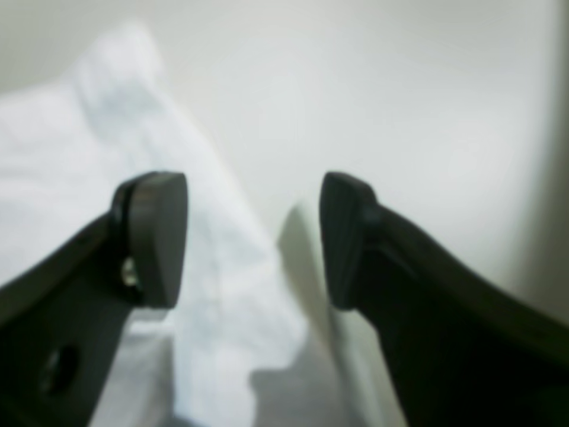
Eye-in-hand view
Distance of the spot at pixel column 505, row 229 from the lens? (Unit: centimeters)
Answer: ~12.4 cm
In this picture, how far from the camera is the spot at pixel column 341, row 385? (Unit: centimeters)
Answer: ~11.9 cm
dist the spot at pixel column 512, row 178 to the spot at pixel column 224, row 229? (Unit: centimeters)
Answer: ~10.9 cm
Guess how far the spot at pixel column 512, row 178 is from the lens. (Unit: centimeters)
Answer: ~12.8 cm
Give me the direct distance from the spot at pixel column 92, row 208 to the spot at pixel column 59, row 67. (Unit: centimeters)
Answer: ~7.7 cm
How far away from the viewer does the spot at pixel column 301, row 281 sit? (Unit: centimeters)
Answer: ~12.6 cm
